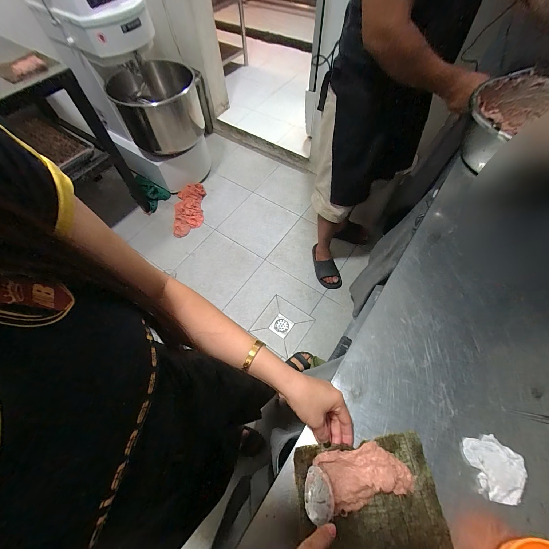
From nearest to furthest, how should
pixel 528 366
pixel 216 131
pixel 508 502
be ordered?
1. pixel 508 502
2. pixel 528 366
3. pixel 216 131

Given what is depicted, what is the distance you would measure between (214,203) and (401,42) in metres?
1.37

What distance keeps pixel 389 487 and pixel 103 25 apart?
1.82m

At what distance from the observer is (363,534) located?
32.9cm

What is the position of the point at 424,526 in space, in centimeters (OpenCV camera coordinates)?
(19.6, 32.8, 33.2)

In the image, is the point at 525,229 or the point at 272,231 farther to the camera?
the point at 272,231

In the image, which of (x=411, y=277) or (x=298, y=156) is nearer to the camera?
(x=411, y=277)

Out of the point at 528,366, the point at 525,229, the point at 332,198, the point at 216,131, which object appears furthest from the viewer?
the point at 216,131

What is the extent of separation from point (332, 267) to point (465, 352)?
38.10 inches

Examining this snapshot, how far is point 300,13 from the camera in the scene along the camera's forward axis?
6.822 ft

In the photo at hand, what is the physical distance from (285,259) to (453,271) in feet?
3.42

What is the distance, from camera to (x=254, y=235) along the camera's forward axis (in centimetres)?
161.6

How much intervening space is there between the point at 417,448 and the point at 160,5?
8.748 ft

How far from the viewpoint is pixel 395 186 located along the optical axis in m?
1.29

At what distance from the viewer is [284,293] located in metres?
1.41

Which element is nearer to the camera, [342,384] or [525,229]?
[342,384]

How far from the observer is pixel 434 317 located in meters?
0.47

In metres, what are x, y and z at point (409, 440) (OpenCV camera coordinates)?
(0.201, 0.246, 0.378)

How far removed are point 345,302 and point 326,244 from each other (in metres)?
0.33

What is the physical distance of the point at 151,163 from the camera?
5.294ft

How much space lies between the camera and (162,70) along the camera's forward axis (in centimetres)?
142.7

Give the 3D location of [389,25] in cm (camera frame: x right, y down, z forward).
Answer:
(24.8, -53.6, 54.8)

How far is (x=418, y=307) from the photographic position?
1.570ft
